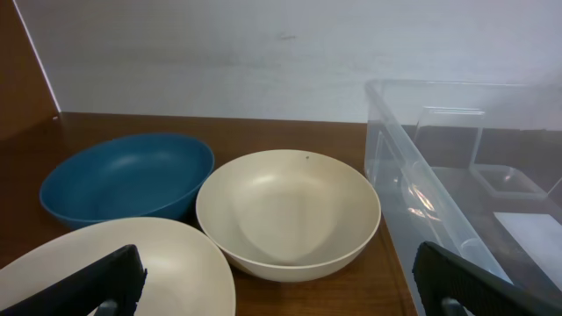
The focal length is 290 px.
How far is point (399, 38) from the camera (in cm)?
53.0
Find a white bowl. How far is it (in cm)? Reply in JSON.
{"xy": [290, 205], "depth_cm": 37.3}
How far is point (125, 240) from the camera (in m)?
0.270
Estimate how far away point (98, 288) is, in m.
0.073
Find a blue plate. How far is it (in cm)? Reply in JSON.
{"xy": [137, 175], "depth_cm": 42.6}
